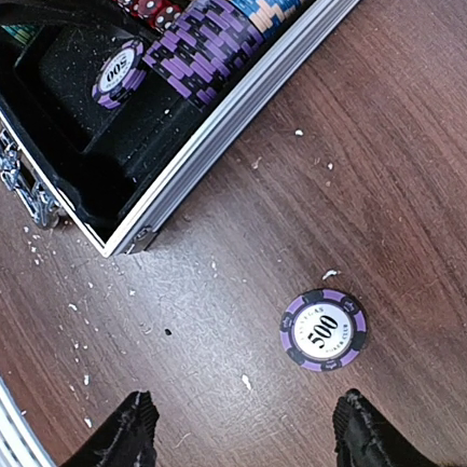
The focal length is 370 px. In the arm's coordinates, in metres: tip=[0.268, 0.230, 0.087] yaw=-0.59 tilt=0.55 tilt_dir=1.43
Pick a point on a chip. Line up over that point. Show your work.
Chip: pixel (323, 324)
Going straight down, the gripper lands at: (284, 343)
Offset right in the image: about 0.018 m
Offset up in the image: about 0.009 m
Image right, in the arm's axes = (cos(yaw), sin(yaw)) = (cos(-0.59), sin(-0.59)) = (0.831, -0.556)
Image up, in the arm's axes = (-sin(yaw), cos(yaw)) = (0.556, 0.831)
Move = offset right * image right + offset up * image up = 0.018 * (0.831, -0.556) + 0.009 * (0.556, 0.831) = (0.020, -0.003) m
Target = tip + move = (0.268, 0.230) + (0.020, -0.003) = (0.288, 0.227) m
Length of the move = sqrt(0.020^2 + (-0.003)^2) = 0.02022 m
Lined up to begin with (within 0.02 m)? 0.02022 >= 0.02, so no
